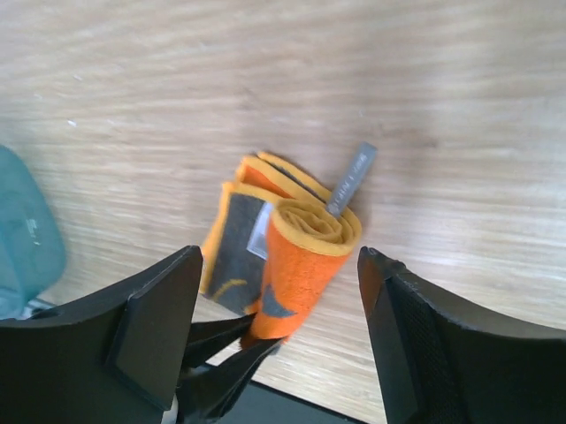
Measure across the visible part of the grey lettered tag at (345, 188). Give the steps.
Physical size: about 5.6 cm
Endpoints: (331, 213), (371, 145)
Size in the image = sqrt((371 - 331)^2 + (213 - 145)^2) = 79 px
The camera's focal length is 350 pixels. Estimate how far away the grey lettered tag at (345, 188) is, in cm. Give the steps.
Depth = focal length * physical size / size in the image = 350 * 5.6 / 79 = 24.8 cm
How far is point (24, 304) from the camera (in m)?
0.43
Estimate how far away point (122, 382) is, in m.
0.08
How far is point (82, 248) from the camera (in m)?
0.44
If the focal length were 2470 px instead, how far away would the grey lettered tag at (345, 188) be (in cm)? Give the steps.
Depth = focal length * physical size / size in the image = 2470 * 5.6 / 79 = 175.1 cm
